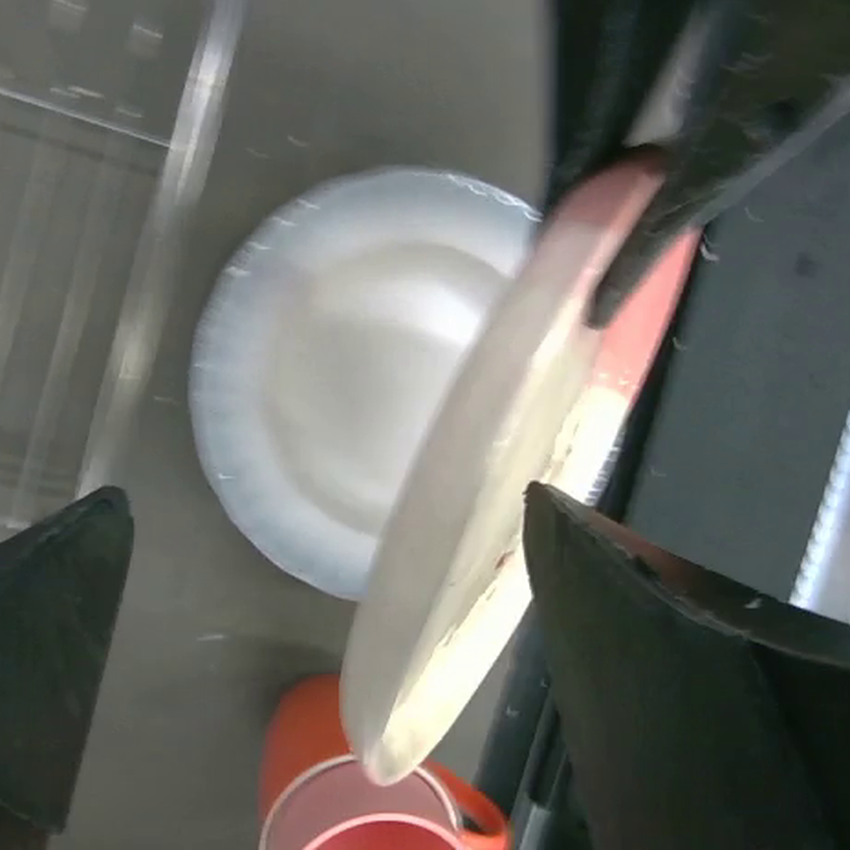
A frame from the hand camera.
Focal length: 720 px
**I need the image direction: is the white plate at (339, 323) up or down from the orange mug in this shot?**
up

**Suppose the gripper extends 32 centimeters forward. Do the fingertips end up beyond the point level with the white plate at (339, 323)? Return a boolean.**
true

